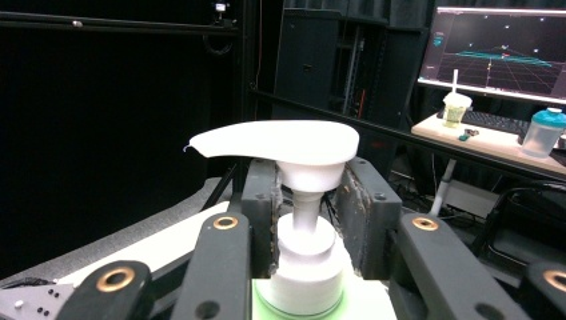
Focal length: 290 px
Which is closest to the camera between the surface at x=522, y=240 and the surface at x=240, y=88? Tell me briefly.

The surface at x=522, y=240 is nearer the lens.

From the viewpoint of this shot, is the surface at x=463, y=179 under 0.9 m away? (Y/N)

N

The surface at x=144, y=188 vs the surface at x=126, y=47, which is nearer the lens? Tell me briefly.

The surface at x=126, y=47 is closer.

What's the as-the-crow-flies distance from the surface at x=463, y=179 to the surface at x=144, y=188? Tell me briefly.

Looks like 1.87 m.

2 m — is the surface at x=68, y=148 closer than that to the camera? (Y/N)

Y

